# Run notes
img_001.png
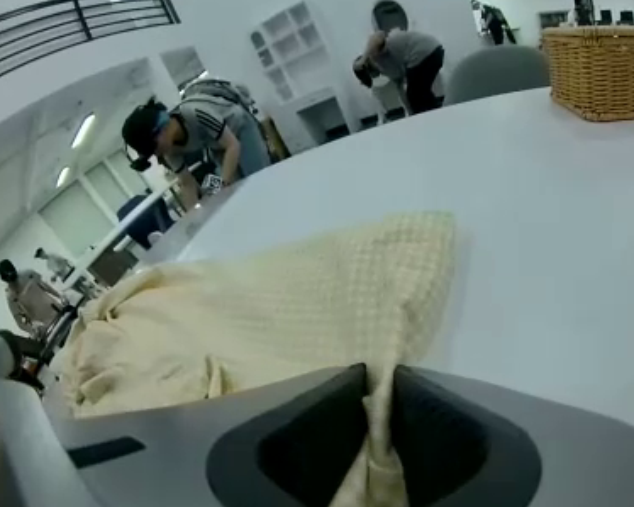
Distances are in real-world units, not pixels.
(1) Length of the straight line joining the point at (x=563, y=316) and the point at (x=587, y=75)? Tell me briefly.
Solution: Around 26.6 cm, point to point.
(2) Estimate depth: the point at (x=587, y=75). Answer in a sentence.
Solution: It's about 13.1 cm away.
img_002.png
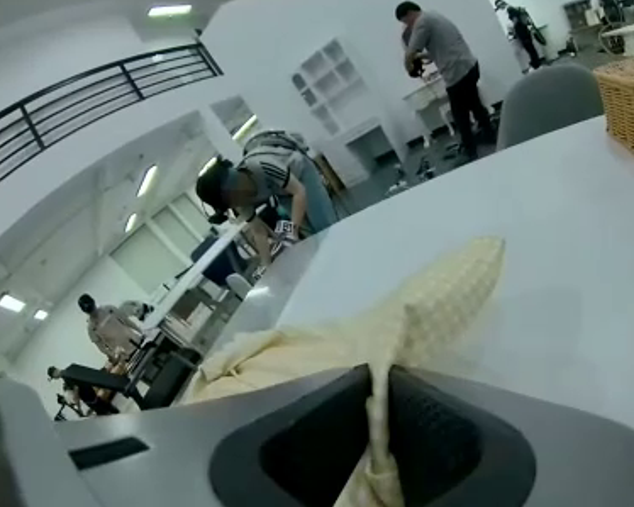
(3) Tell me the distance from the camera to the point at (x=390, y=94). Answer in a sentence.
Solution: It's about 303.9 cm away.
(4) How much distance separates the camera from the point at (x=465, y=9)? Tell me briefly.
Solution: Roughly 198.9 cm from the viewpoint.
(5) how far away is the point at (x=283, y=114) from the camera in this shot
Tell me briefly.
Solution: Maybe 387.2 cm.
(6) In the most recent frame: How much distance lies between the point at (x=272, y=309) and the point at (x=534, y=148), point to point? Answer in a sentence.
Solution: I get 56.2 cm.
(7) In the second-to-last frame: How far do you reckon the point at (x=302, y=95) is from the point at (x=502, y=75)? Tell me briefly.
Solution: Looks like 346.3 cm.
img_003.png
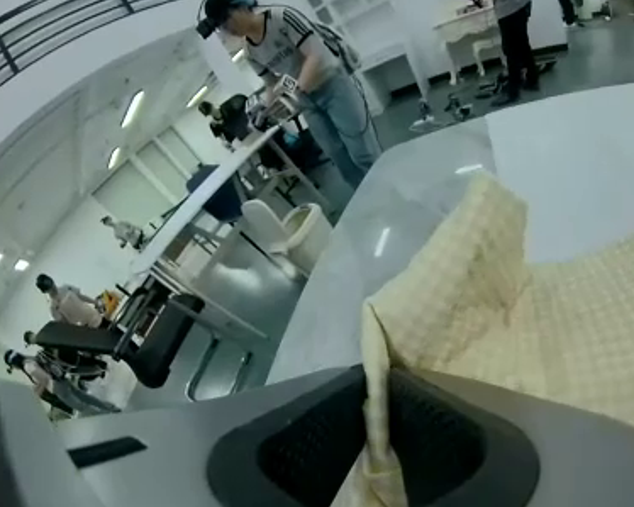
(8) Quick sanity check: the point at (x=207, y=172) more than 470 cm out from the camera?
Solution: no
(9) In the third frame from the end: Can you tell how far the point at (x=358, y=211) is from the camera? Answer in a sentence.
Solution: It's roughly 24.6 cm from the lens.
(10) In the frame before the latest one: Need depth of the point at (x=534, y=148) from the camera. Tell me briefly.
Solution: About 30.2 cm.
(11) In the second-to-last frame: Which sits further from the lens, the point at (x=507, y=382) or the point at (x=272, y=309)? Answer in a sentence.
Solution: I'd go with the point at (x=272, y=309).
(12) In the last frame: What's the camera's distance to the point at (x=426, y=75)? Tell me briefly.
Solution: 271.2 cm, roughly.
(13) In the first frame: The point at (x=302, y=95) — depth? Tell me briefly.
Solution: Looks like 332.9 cm.
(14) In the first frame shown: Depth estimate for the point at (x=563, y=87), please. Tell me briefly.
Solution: Roughly 18.1 cm from the viewpoint.
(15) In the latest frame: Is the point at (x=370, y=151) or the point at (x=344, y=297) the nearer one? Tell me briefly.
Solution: Closer: the point at (x=344, y=297)
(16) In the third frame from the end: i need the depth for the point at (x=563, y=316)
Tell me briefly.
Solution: 8.5 cm, roughly.
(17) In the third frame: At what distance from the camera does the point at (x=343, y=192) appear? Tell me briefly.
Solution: Depth: 214.2 cm.
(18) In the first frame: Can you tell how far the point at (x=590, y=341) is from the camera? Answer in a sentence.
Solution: The point at (x=590, y=341) sits about 7.0 cm away.
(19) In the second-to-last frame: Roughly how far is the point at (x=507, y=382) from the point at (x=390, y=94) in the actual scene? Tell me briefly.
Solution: Estimated: 377.5 cm.
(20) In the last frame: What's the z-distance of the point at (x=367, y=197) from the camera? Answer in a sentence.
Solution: Its depth is about 36.2 cm.
